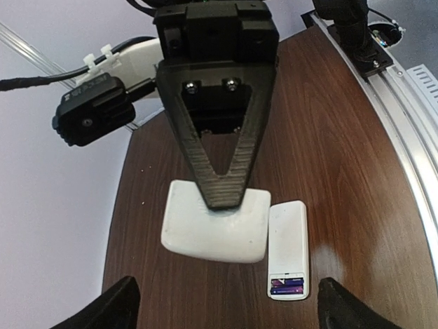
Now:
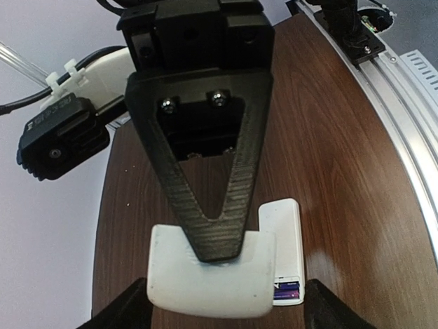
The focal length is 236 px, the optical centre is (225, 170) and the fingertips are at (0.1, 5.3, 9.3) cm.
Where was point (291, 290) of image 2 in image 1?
[296, 285]
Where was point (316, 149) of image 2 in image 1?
[324, 156]
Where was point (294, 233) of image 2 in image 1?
[301, 232]
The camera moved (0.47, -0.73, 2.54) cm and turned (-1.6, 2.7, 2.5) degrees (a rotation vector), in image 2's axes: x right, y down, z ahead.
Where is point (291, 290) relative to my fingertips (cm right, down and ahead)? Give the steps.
In image 1: (296, 285)
Lens distortion: significant, but it mostly cancels in the depth
With the camera's turn undone = (296, 285) rotated by (1.6, -2.7, -2.5) degrees = (288, 273)
Shift in y = 273 - 290 = -17 px
Pixels from centre = 273 - 170 = 103 px
Depth = (focal length * move down - pixels from centre * move ahead) / shift = (236 * (-0.73) - 103 * 2.54) / (-17) = (-172.28 - 261.62) / (-17) = -433.9 / (-17) = 25.5 cm
Right of the camera ~ 8.1 cm
Down from the camera ~ 14.5 cm
Offset = (right, down, depth) - fingertips = (8.1, 14.5, 25.5) - (0.1, 5.3, 9.3) = (8.0, 9.2, 16.2) cm
Between the fingers? no
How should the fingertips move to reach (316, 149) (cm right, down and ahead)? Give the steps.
In image 1: (324, 156)
Lens distortion: small
With the camera's turn undone = (324, 156) rotated by (1.6, -2.7, -2.5) degrees = (311, 146)
Shift in x = 311 - 316 = -5 px, too small to triangulate
Depth by eye ~ 31.6 cm
Right of the camera ~ 12.8 cm
Down from the camera ~ -2.9 cm
Offset = (right, down, depth) - fingertips = (12.8, -2.9, 31.6) - (0.1, 5.3, 9.3) = (12.7, -8.2, 22.3) cm
Between the fingers? no
